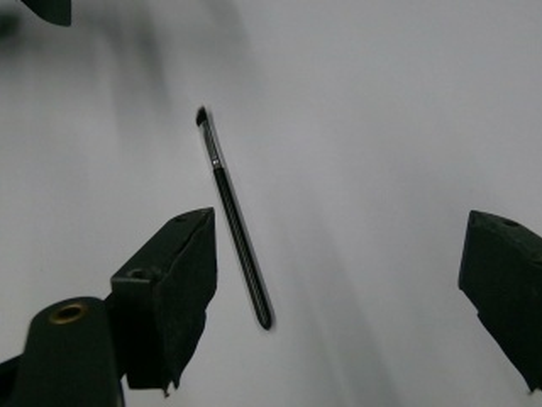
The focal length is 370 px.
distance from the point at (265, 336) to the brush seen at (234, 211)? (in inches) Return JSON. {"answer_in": 3.0}
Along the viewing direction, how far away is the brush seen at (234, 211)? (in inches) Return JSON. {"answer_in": 8.9}
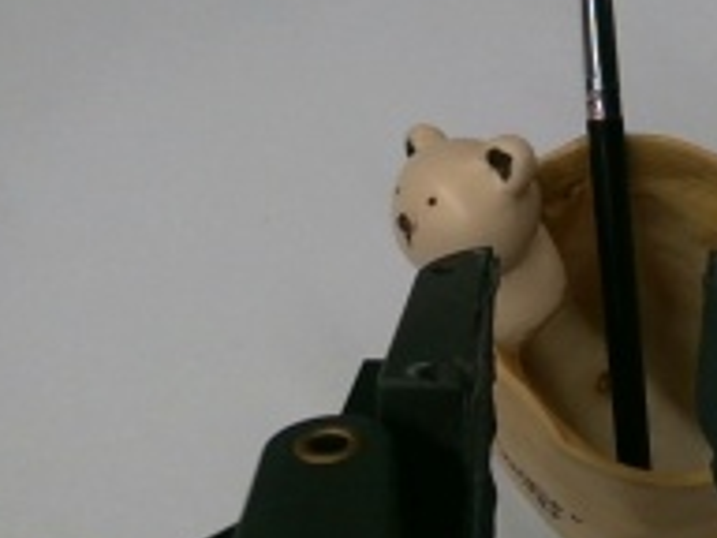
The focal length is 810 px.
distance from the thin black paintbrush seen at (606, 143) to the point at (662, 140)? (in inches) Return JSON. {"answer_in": 0.8}
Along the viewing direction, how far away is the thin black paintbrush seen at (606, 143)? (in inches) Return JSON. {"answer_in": 5.9}
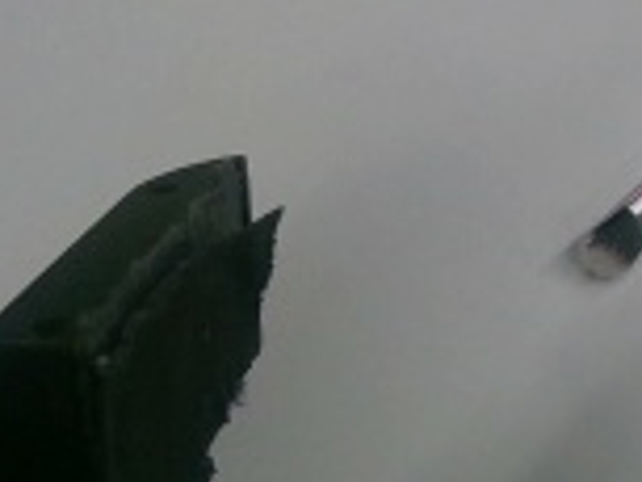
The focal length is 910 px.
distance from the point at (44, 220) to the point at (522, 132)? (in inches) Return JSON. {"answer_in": 4.0}
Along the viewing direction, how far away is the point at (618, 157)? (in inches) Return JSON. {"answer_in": 7.7}
